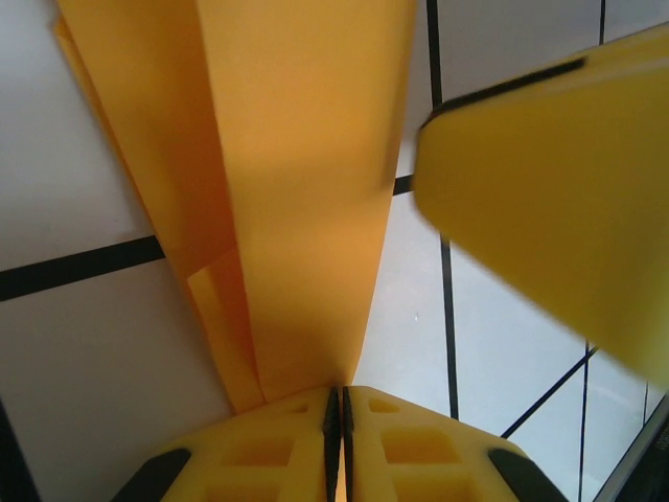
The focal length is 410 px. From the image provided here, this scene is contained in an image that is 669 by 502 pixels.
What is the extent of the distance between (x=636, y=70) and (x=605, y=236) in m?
0.016

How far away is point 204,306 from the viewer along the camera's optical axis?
7.2 centimetres

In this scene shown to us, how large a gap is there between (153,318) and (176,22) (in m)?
0.047

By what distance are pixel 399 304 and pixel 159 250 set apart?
61mm

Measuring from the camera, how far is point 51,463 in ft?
0.204

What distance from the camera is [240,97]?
0.208 feet

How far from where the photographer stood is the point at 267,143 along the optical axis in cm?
6.7

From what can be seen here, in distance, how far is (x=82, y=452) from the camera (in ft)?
0.212

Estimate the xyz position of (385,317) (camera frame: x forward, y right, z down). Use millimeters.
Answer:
(103, 13, 16)

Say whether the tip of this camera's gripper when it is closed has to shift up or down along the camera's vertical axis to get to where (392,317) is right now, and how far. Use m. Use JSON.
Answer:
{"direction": "up", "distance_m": 0.018}

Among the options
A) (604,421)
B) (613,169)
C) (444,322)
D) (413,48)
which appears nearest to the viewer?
(613,169)

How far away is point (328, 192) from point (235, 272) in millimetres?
22

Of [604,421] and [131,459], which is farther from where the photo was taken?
[604,421]

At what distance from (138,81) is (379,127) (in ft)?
0.135

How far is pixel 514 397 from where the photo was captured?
153 mm

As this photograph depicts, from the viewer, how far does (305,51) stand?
6.7 cm

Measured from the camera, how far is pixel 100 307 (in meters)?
0.063

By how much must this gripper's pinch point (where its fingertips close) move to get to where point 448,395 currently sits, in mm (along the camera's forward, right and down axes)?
(32, 34, 9)

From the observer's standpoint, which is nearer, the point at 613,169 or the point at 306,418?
the point at 613,169

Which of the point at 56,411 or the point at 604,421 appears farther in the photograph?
the point at 604,421

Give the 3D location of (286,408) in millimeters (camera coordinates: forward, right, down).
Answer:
(78, -9, 29)

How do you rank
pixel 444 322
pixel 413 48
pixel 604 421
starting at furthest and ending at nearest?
pixel 604 421
pixel 444 322
pixel 413 48

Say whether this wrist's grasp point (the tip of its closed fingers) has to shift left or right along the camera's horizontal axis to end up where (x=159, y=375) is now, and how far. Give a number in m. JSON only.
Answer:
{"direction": "left", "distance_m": 0.031}

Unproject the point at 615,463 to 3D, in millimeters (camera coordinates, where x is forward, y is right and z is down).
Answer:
(247, 171, 127)

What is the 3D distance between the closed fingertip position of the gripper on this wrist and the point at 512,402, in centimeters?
9.0

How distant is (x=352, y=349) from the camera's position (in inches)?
3.62
